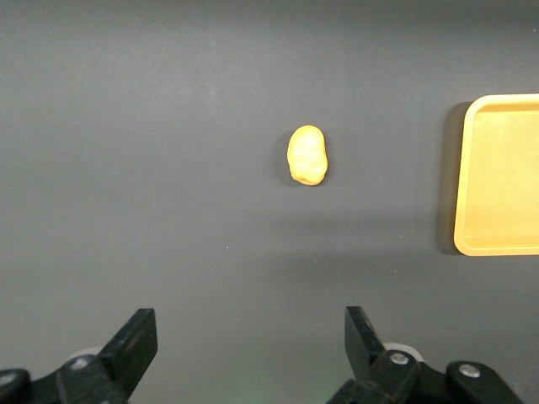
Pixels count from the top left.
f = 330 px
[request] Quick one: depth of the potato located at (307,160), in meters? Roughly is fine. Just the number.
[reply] 0.50
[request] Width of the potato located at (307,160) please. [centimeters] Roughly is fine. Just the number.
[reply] 6
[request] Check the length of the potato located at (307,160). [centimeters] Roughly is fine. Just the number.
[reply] 9
